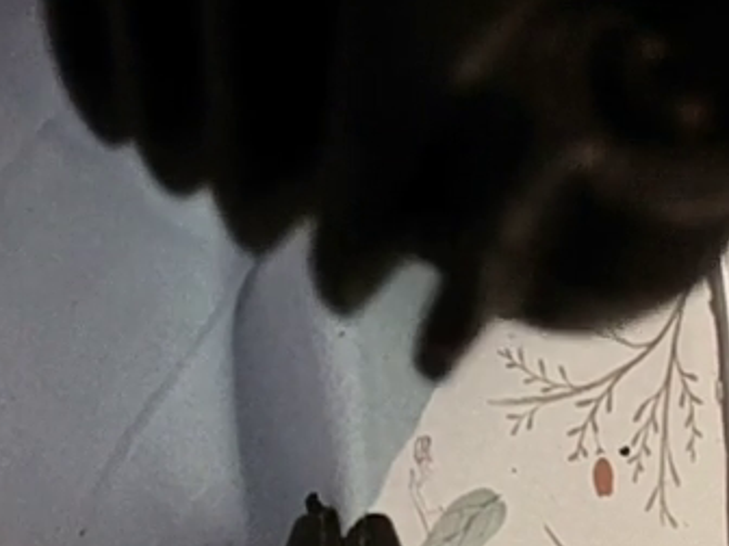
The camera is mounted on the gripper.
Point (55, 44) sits 5.3 in from the camera.
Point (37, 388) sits 4.7 in from the camera.
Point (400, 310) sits 5.6 in from the camera.
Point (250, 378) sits 5.1 in from the camera.
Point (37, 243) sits 4.9 in from the camera.
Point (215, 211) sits 5.3 in from the camera.
